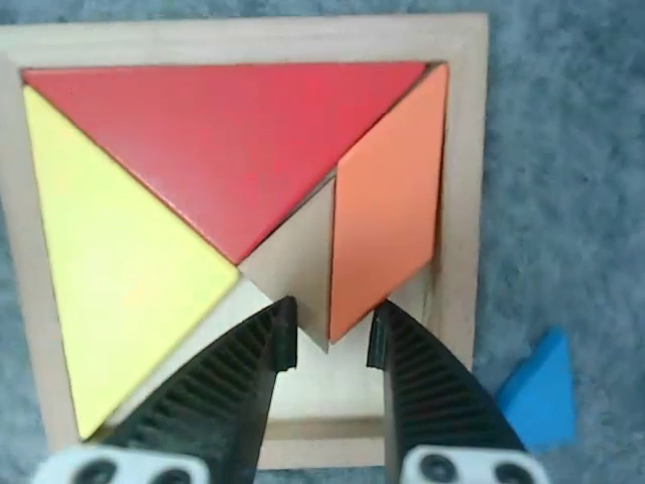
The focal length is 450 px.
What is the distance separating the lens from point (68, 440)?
14.9 centimetres

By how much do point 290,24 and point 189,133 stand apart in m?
0.041

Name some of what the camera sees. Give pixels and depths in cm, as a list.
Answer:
- yellow triangle [111,242]: 13.9 cm
- blue triangle [539,388]: 13.4 cm
- orange parallelogram [388,202]: 12.7 cm
- red triangle [232,131]: 12.8 cm
- tray [469,202]: 12.9 cm

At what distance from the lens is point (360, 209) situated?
128 mm

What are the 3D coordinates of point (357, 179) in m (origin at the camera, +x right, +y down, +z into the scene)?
(0.007, -0.017, 0.127)

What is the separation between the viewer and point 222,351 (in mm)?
103

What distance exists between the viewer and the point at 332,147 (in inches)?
5.01

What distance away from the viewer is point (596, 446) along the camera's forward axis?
147mm

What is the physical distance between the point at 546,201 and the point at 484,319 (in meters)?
0.039

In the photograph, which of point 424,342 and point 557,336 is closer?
point 424,342

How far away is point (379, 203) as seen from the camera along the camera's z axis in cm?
12.7

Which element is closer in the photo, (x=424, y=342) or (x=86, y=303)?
(x=424, y=342)

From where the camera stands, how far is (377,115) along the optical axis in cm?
12.5

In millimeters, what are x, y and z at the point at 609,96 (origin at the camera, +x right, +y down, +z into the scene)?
(77, -40, 126)

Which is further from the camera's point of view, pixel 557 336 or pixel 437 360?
pixel 557 336

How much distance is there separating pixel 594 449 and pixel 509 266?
0.069 metres

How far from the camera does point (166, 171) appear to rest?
0.432 ft

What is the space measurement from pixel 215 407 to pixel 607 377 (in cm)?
12.2
